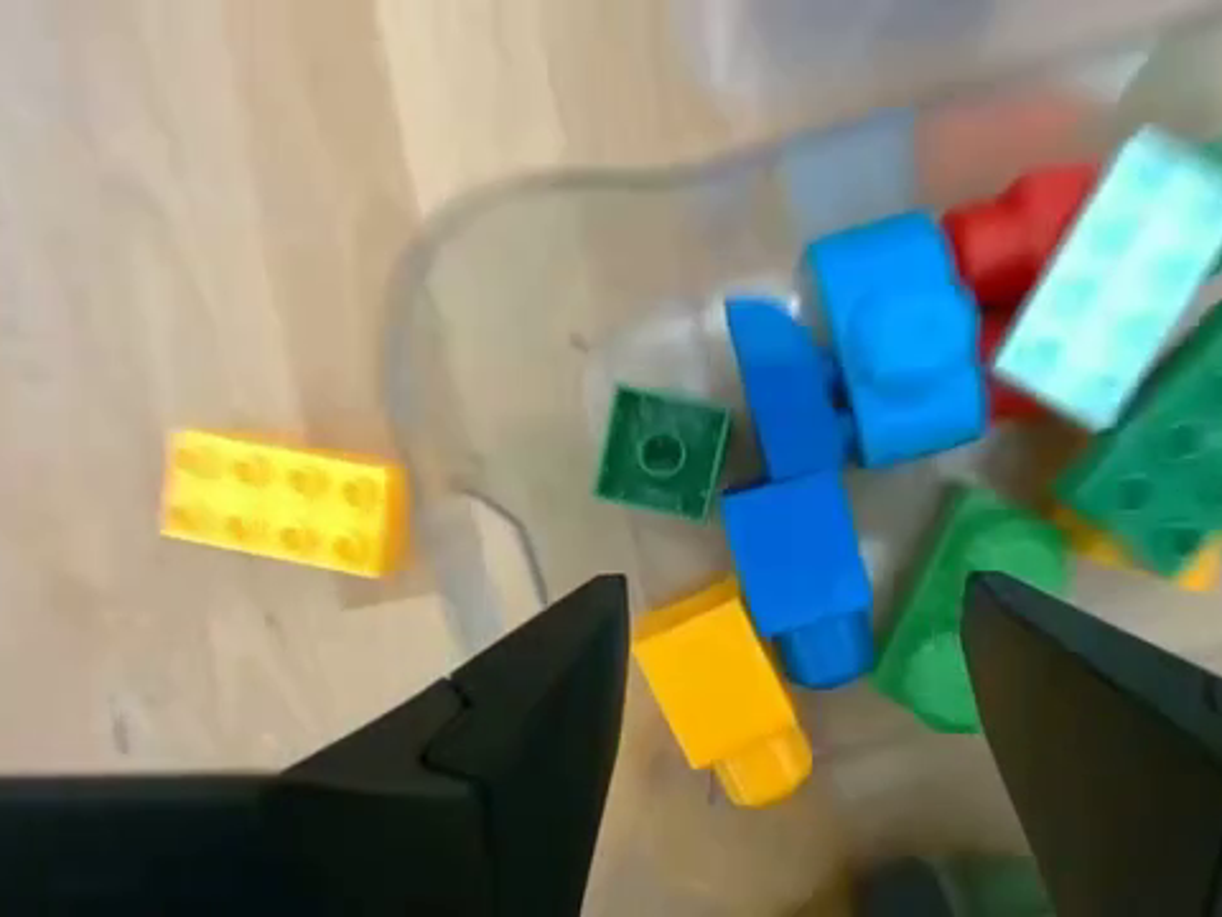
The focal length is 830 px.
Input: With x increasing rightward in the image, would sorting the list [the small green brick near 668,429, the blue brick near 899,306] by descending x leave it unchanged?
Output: No
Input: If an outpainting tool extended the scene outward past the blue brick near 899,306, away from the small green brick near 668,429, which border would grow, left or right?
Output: Right
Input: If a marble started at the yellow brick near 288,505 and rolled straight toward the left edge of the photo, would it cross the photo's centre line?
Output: No
